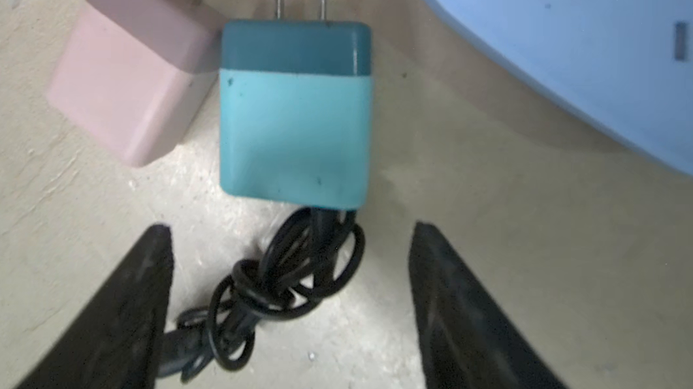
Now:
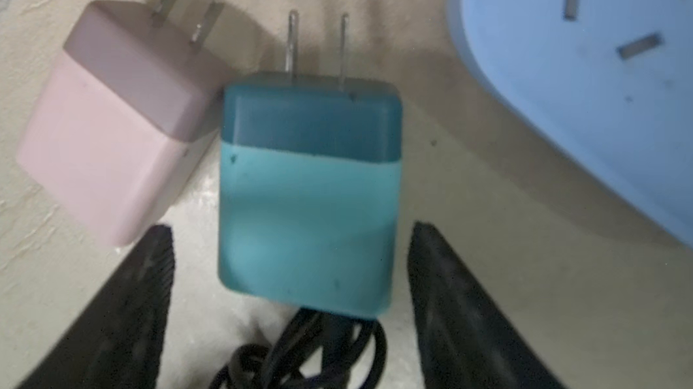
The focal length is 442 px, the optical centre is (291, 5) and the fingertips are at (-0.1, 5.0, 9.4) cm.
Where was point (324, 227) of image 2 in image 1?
[308, 134]
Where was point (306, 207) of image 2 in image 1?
[293, 118]
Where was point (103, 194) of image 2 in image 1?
[122, 120]
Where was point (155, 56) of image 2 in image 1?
[164, 1]
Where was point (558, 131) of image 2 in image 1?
[494, 38]
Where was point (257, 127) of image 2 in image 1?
[250, 54]
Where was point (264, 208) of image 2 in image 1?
[258, 121]
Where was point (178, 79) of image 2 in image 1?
[184, 19]
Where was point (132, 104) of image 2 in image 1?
[145, 42]
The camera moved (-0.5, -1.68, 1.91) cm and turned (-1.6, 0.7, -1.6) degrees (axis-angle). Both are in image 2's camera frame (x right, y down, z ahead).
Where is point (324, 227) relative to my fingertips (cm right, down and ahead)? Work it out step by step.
Same point in image 1: (308, 134)
Lens distortion: small
Corrected for the turn = (308, 134) rotated by (1.6, -0.7, 1.6) degrees = (299, 121)
Shift in y = 121 - 227 = -106 px
Pixels from centre = 121 - 5 = 116 px
Depth = (focal length * move down - pixels from centre * move ahead) / shift = (442 * (-1.68) - 116 * 1.91) / (-106) = (-742.56 - 221.56) / (-106) = -964.12 / (-106) = 9.1 cm
Right of the camera: about 0.7 cm
Down from the camera: about 4.3 cm
From the fingertips = (right, down, depth) - fingertips = (0.7, 4.3, 9.1) - (-0.1, 5.0, 9.4) = (0.8, -0.7, -0.3) cm
Between the fingers? yes
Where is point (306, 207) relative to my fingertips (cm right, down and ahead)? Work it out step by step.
Same point in image 1: (293, 118)
Lens distortion: small
Corrected for the turn = (293, 118) rotated by (1.6, -0.7, 1.6) degrees = (285, 105)
Shift in y = 105 - 207 = -102 px
Pixels from centre = 105 - 5 = 100 px
Depth = (focal length * move down - pixels from centre * move ahead) / shift = (442 * (-1.68) - 100 * 1.91) / (-102) = (-742.56 - 191) / (-102) = -933.56 / (-102) = 9.2 cm
Right of the camera: about 0.3 cm
Down from the camera: about 3.9 cm
From the fingertips = (right, down, depth) - fingertips = (0.3, 3.9, 9.2) - (-0.1, 5.0, 9.4) = (0.4, -1.1, -0.2) cm
Between the fingers? maybe
